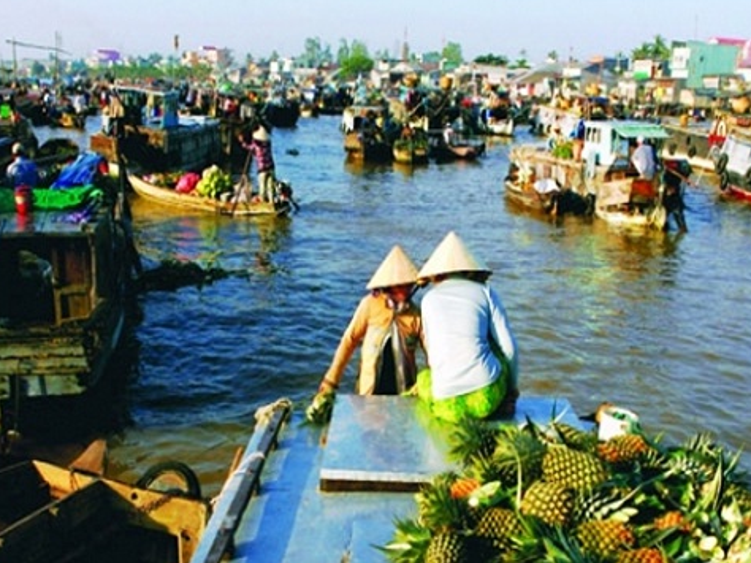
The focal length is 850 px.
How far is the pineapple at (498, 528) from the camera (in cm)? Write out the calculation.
Opposite edges: (477, 517), (515, 536)
Real span ≈ 15.5 cm
Apparent span = √((515 - 477)² + (536 - 517)²) = 42 px
Depth = focal length × real span / apparent span = 850 × 15.5 / 42 = 313.7 cm
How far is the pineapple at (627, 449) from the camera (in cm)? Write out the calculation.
Opposite edges: (599, 457), (648, 442)
Real span ≈ 22.0 cm
Apparent span = √((648 - 599)² + (457 - 442)²) = 51 px
Depth = focal length × real span / apparent span = 850 × 22.0 / 51 = 366.7 cm
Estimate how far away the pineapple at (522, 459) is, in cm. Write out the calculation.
Opposite edges: (523, 428), (524, 488)
Real span ≈ 24.9 cm
Apparent span = √((524 - 523)² + (488 - 428)²) = 60 px
Depth = focal length × real span / apparent span = 850 × 24.9 / 60 = 352.8 cm
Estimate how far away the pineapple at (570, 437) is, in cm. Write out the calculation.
Opposite edges: (548, 425), (598, 442)
Real span ≈ 23.6 cm
Apparent span = √((598 - 548)² + (442 - 425)²) = 53 px
Depth = focal length × real span / apparent span = 850 × 23.6 / 53 = 378.5 cm
